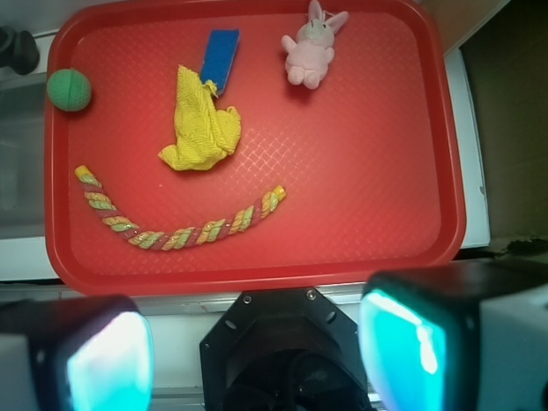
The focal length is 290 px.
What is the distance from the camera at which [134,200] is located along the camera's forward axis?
0.893ft

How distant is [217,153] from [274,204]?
7.0 cm

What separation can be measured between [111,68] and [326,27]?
216 millimetres

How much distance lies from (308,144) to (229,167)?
8.0 cm

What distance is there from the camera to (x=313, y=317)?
26.2 centimetres

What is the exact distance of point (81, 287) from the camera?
25.4cm

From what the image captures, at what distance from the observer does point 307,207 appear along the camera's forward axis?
11.17 inches

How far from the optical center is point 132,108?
27.8cm

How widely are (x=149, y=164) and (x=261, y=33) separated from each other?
6.86 inches

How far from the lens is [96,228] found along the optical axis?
10.59 inches

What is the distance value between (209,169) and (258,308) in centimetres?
13.8

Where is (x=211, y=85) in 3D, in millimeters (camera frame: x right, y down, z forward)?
(-57, -109, 261)

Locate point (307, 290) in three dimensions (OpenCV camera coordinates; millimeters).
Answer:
(31, 78, 267)

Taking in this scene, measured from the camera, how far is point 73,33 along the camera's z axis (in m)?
0.270

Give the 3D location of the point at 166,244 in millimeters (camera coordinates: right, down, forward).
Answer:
(-99, 36, 263)

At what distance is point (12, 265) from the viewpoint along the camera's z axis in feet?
0.879

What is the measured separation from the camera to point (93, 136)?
274 millimetres

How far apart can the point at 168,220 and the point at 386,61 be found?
0.897 ft
